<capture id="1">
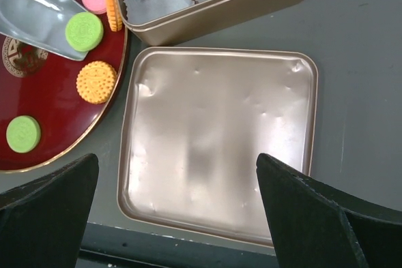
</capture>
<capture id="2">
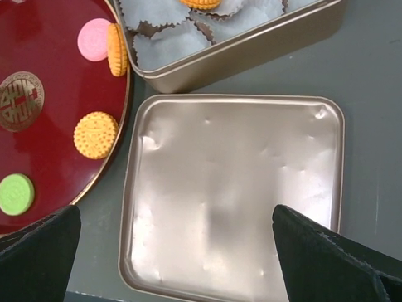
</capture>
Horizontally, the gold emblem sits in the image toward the left.
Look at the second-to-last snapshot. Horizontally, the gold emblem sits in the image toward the left.
